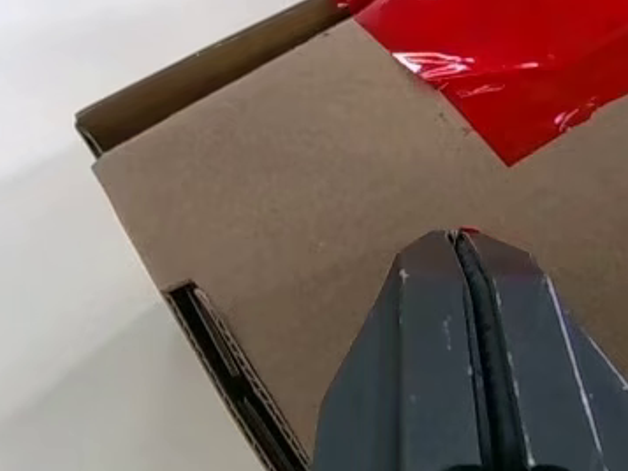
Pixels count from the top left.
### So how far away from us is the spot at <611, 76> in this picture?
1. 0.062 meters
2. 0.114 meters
2. 0.114 meters

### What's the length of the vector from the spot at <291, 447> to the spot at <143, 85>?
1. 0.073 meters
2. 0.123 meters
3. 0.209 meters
1. 0.073 meters

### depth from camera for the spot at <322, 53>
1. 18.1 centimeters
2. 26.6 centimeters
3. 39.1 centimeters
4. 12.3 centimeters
4. 12.3 centimeters

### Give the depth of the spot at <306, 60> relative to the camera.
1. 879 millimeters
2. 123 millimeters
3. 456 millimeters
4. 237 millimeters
2. 123 millimeters

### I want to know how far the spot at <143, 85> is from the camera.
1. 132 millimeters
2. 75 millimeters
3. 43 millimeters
1. 132 millimeters

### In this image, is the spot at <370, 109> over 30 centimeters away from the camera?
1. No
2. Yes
1. No

